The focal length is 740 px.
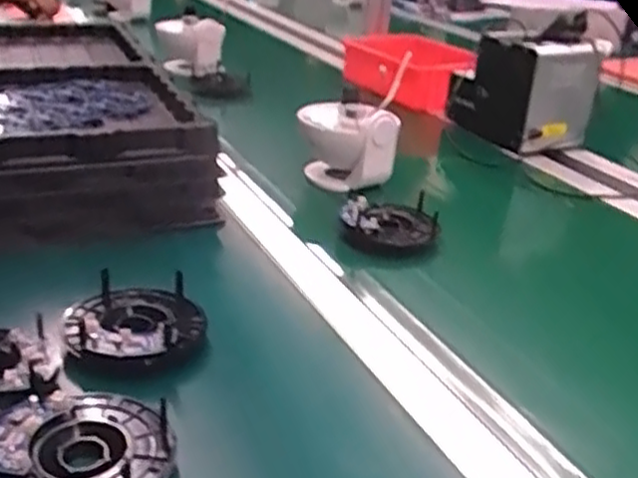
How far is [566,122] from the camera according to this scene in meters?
1.094

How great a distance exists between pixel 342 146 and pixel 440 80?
51.1 cm

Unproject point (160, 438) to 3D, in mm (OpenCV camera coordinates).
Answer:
(-94, 119, 436)

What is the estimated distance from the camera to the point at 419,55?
1494mm

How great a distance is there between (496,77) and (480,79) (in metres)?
0.045

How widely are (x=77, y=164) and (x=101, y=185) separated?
2.9cm

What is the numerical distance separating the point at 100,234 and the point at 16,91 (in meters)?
0.297

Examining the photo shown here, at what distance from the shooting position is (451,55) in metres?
1.551

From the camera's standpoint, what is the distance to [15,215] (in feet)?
2.148

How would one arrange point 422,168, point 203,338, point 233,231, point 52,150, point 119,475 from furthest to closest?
point 422,168 → point 233,231 → point 52,150 → point 203,338 → point 119,475

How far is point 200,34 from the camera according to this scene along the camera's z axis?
149.6 centimetres

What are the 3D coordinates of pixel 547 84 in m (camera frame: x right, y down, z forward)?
(0.324, -0.220, 1.048)

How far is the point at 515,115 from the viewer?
1058 millimetres

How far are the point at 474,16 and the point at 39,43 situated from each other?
1.781 meters

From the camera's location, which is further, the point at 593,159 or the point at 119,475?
the point at 593,159

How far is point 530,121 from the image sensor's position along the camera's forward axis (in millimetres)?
1052

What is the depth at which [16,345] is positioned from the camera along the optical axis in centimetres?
49.9

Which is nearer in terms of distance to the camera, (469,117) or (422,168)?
(469,117)

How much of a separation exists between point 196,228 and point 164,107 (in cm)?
21.3

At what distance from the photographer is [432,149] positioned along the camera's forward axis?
1.264 meters

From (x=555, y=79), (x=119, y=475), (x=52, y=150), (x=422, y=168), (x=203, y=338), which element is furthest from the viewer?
(x=422, y=168)

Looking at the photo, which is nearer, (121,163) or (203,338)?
(203,338)

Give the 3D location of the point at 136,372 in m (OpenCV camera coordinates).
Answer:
(-0.125, 0.092, 0.503)
